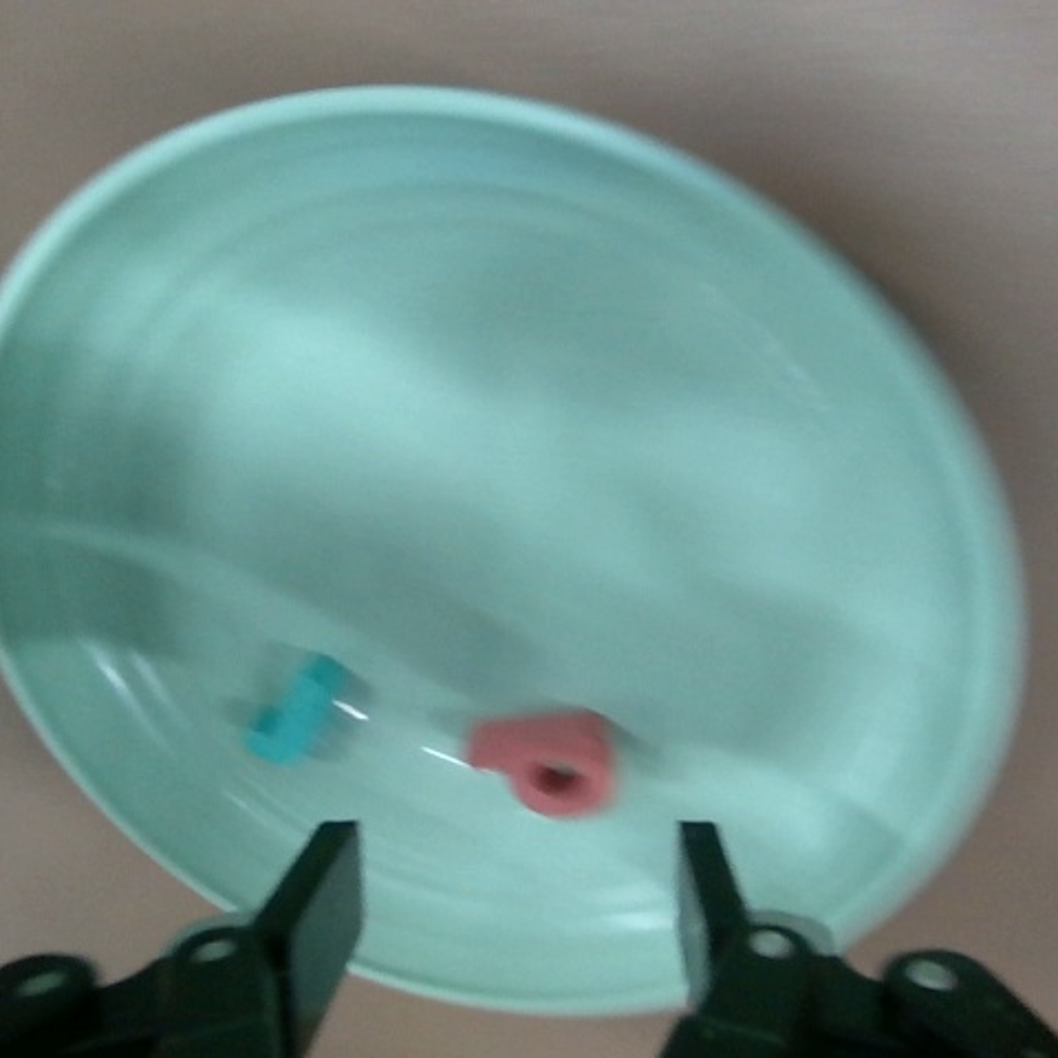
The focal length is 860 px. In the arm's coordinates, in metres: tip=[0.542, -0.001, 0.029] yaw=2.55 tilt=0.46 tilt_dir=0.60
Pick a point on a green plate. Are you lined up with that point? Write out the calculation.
Green plate: pixel (519, 133)
Going straight down, the gripper lands at: (543, 768)
Gap right in the picture ~ 0.001 m
Gap up in the picture ~ 0.126 m
Picture right, in the arm's axes = (cos(yaw), sin(yaw)) = (cos(2.55), sin(2.55)) = (-0.830, 0.558)
Picture up, in the arm's axes = (-sin(yaw), cos(yaw)) = (-0.558, -0.830)
Move = gap right * picture right + gap up * picture up = 0.001 * (-0.830, 0.558) + 0.126 * (-0.558, -0.830) = (-0.071, -0.104) m
New position = tip + move = (0.542, -0.001) + (-0.071, -0.104) = (0.471, -0.105) m
Distance to move = sqrt((-0.071)**2 + (-0.104)**2) = 0.126 m
Lined up (within 0.02 m)? 0.126 >= 0.02, so no
